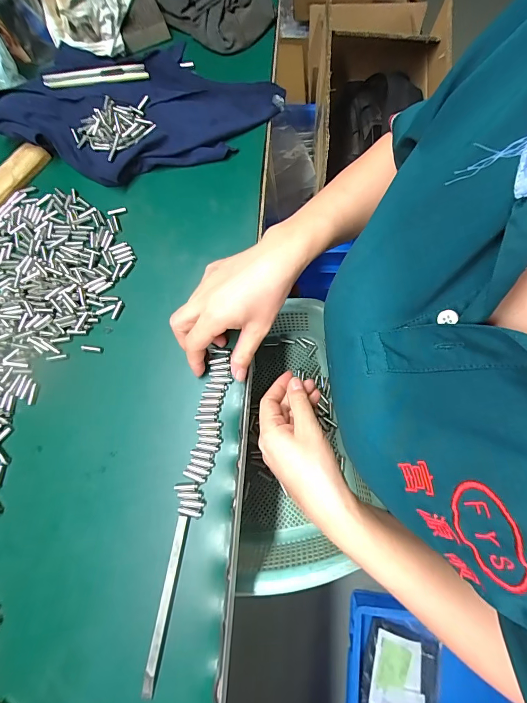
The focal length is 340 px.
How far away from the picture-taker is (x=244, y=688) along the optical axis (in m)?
1.037

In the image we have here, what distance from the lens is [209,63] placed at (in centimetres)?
46.1

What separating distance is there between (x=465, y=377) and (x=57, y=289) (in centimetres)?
39.8

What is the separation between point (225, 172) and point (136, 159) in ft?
0.358

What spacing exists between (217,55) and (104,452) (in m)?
0.536

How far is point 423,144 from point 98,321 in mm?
349

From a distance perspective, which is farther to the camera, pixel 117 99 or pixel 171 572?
pixel 117 99

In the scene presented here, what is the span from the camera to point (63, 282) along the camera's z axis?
0.387 m

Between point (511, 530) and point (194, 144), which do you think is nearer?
point (511, 530)

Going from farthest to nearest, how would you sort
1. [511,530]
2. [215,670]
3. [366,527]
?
[215,670] → [366,527] → [511,530]

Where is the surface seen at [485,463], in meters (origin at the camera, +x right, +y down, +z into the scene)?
(0.107, 0.052, 0.166)

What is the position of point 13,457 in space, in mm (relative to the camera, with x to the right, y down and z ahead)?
(-236, 96, 360)

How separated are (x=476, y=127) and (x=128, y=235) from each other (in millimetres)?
356

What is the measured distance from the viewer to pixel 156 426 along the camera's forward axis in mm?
350

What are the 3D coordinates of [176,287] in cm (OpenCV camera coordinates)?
(-9.5, -7.3, 38.2)

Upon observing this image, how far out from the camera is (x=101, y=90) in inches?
16.71

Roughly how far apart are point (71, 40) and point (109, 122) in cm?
15.9

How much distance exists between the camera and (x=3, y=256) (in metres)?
0.408

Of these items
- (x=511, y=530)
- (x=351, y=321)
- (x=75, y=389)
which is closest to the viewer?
(x=511, y=530)

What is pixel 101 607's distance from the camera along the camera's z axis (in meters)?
0.327

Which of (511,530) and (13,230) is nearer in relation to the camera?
(511,530)

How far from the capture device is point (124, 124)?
0.418m

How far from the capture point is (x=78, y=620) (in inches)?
12.87
